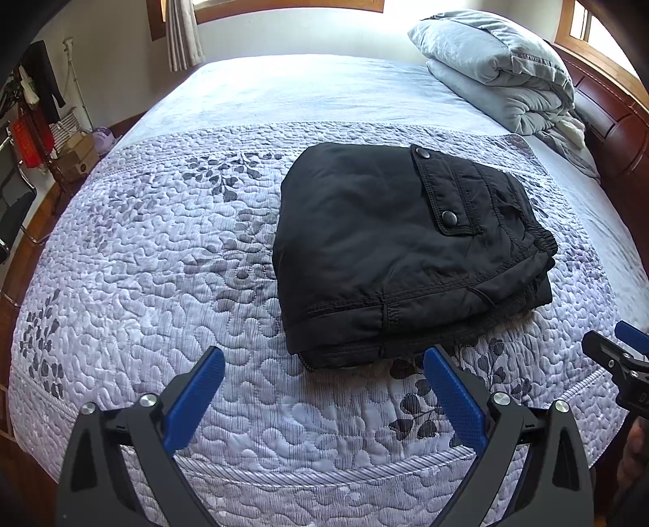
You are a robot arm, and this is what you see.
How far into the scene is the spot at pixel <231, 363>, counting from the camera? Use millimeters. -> 211 mm
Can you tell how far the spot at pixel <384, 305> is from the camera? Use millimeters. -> 171 mm
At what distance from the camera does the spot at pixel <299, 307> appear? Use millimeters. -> 178 mm
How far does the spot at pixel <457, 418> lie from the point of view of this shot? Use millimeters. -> 78 mm
